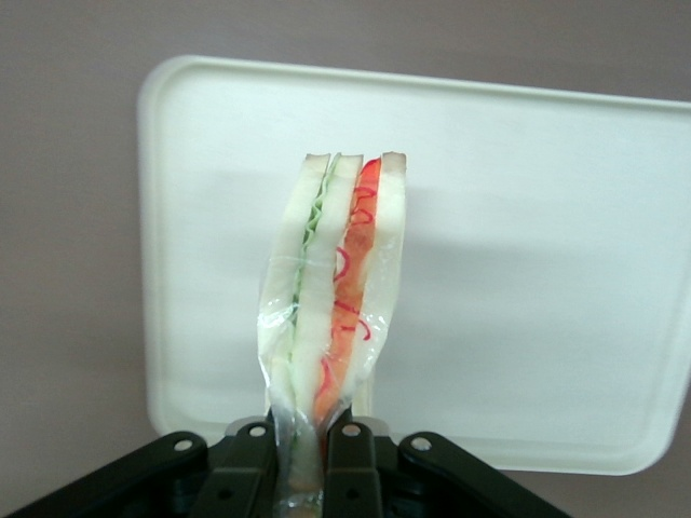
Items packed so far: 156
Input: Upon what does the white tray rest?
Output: A plain grey-brown surface
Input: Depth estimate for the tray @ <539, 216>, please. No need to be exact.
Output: 11 in, roughly.
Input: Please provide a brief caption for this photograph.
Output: Robot gripper holding a wrapped sandwich
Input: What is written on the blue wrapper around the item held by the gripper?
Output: The wrapper is clear rather than blue, and no writing is visible on it.
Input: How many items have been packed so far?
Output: So far, 156 items have been packed.
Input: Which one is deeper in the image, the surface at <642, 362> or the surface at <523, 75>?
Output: The surface at <642, 362> is further away.
